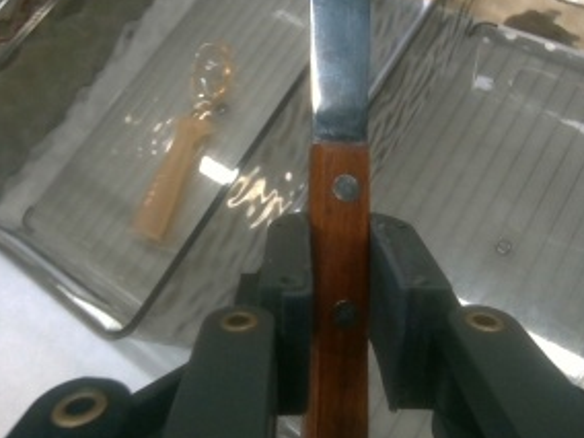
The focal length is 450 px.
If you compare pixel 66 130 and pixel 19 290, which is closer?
pixel 19 290

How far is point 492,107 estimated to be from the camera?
251mm

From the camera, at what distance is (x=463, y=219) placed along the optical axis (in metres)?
0.232

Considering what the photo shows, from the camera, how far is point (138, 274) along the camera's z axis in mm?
256

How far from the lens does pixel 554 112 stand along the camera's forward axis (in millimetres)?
243

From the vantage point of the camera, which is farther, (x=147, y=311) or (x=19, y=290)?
(x=19, y=290)

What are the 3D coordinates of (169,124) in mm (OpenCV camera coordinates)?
(-79, -61, 288)

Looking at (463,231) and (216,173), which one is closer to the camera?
(463,231)

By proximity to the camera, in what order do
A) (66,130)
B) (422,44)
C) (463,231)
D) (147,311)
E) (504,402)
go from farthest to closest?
(66,130), (463,231), (422,44), (147,311), (504,402)

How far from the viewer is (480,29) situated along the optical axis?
10.59 inches

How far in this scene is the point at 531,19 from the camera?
0.834 feet

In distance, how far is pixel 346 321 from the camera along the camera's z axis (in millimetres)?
90

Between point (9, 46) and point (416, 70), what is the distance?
0.219m

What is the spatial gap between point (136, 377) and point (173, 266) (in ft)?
0.326

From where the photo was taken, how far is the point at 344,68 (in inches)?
3.53

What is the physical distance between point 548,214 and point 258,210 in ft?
0.482

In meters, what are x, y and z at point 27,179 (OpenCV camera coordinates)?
(-0.169, -0.025, 0.285)

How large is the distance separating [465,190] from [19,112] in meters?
0.254

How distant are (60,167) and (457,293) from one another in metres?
0.254

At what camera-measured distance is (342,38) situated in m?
0.089

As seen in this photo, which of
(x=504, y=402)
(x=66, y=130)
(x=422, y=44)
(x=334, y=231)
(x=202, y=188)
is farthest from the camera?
(x=66, y=130)

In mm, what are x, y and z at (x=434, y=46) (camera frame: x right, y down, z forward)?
(72, -86, 222)

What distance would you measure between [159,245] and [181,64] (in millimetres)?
128
